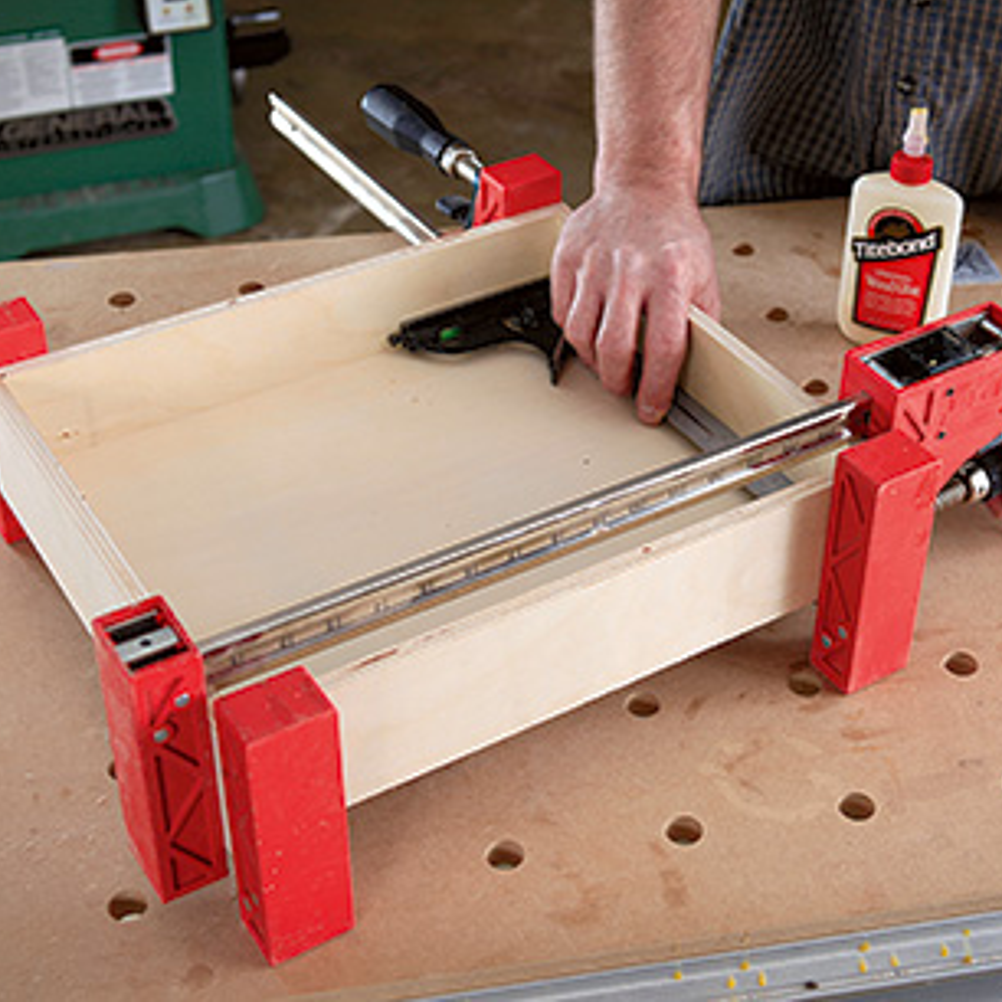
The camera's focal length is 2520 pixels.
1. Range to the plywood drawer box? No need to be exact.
Roughly 1.6 m.
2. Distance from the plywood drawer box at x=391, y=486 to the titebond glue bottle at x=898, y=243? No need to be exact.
Roughly 0.4 m.
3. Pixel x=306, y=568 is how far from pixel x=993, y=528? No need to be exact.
Roughly 0.5 m.
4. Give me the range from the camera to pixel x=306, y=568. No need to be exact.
Roughly 1.5 m.
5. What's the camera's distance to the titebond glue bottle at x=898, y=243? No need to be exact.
Roughly 1.7 m.
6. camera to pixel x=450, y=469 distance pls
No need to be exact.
Roughly 1.6 m.
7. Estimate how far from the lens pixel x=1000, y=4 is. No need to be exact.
Roughly 1.9 m.
